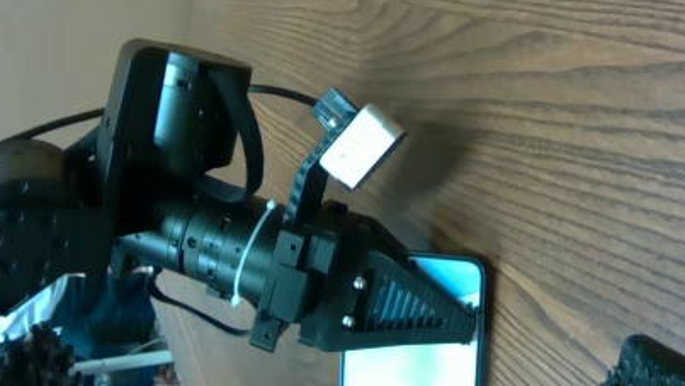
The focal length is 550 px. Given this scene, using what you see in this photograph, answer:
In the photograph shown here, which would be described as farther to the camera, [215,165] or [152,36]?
[152,36]

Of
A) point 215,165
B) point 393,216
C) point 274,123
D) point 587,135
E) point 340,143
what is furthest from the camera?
point 274,123

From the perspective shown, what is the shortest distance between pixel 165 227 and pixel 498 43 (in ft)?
0.660

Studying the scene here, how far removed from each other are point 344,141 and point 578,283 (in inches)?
4.95

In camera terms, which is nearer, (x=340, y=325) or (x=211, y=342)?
(x=340, y=325)

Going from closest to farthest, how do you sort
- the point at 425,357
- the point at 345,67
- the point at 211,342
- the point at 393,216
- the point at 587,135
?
the point at 587,135 → the point at 425,357 → the point at 393,216 → the point at 345,67 → the point at 211,342

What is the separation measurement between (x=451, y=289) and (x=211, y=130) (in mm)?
150

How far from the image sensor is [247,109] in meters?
0.288

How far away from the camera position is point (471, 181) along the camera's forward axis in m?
0.307

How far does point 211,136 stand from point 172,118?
2.2 centimetres

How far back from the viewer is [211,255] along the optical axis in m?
0.283

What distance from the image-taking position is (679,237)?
211 mm

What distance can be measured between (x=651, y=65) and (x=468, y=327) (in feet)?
0.496

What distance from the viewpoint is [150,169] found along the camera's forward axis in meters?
0.280

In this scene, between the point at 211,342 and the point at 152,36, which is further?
the point at 152,36

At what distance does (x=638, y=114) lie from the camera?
225 millimetres

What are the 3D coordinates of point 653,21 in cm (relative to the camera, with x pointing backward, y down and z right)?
(-21.9, -7.0, 12.8)

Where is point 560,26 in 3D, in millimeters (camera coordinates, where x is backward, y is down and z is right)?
(-257, -80, 104)

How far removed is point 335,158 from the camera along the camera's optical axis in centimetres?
27.1

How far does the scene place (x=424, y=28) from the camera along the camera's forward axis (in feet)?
1.127

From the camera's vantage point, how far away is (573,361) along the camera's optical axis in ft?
0.824

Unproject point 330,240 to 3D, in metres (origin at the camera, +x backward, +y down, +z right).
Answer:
(-0.258, 0.022, -0.005)
